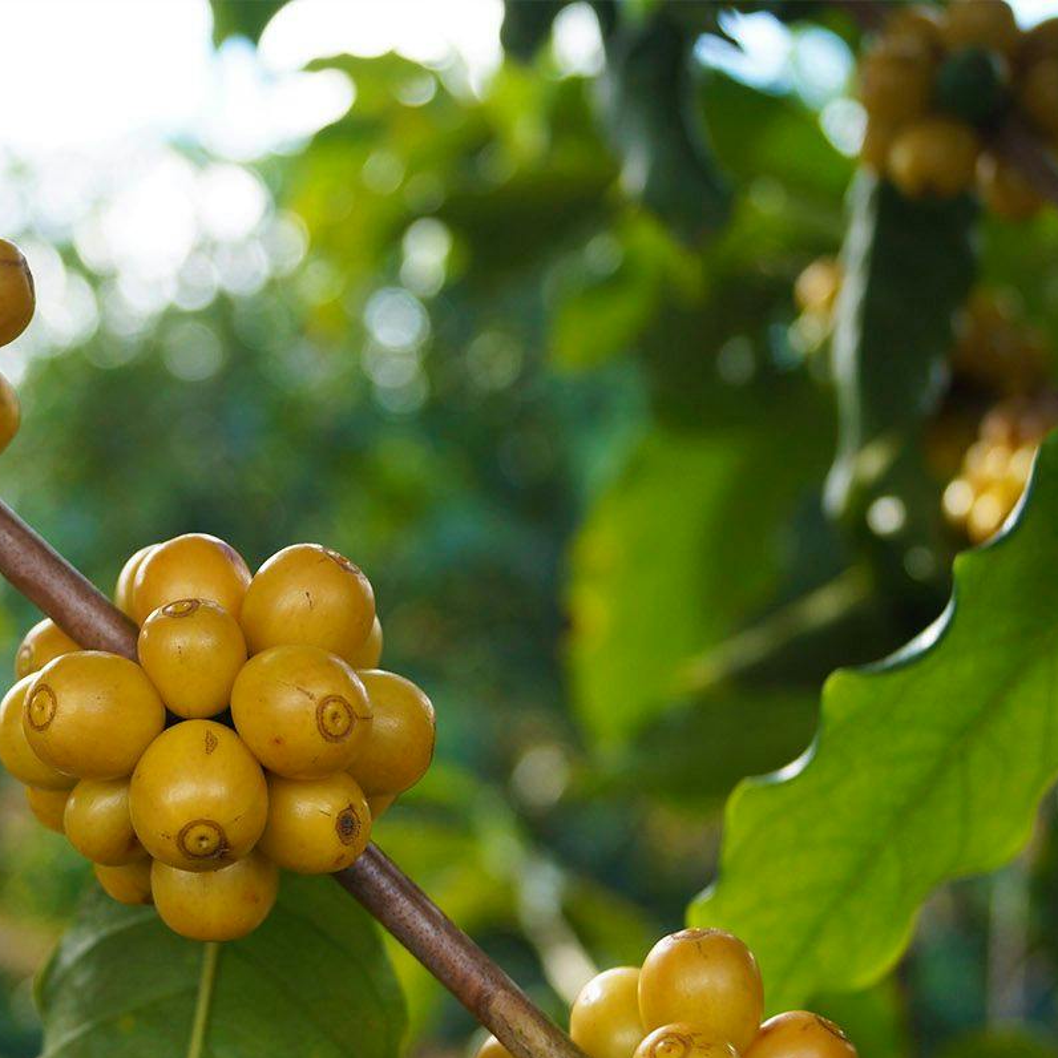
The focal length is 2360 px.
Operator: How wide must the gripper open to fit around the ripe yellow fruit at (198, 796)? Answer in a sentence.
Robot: The real-world width of the ripe yellow fruit at (198, 796) is close to 1.2 centimetres.
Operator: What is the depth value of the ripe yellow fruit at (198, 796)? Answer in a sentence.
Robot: Seen from the camera, the ripe yellow fruit at (198, 796) lies at a depth of 20.0 centimetres.
